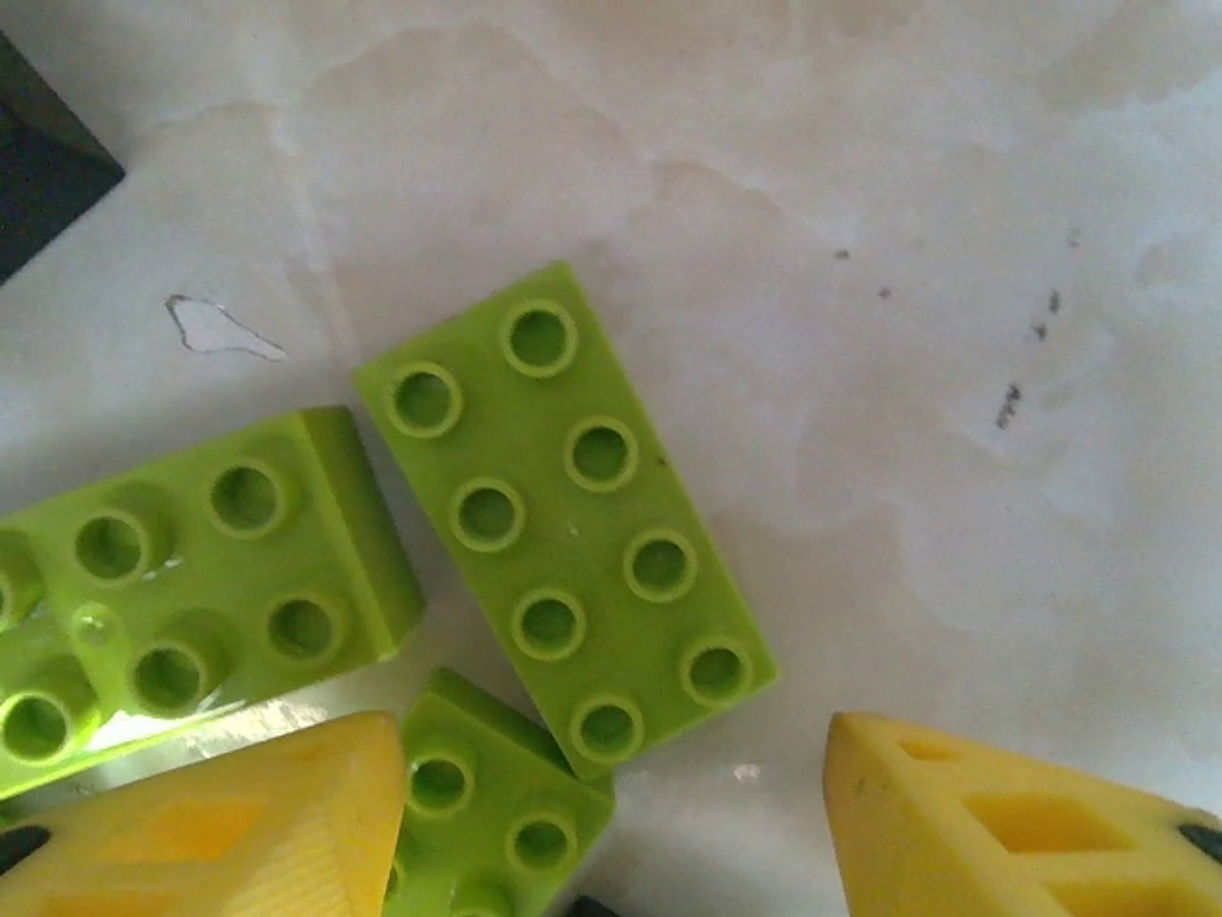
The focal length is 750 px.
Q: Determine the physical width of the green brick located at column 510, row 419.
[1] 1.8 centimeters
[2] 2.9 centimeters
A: [2] 2.9 centimeters
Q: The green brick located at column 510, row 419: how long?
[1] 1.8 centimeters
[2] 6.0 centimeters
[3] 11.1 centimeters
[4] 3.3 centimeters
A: [2] 6.0 centimeters
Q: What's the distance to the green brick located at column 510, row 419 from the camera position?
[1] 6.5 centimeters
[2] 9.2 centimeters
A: [2] 9.2 centimeters
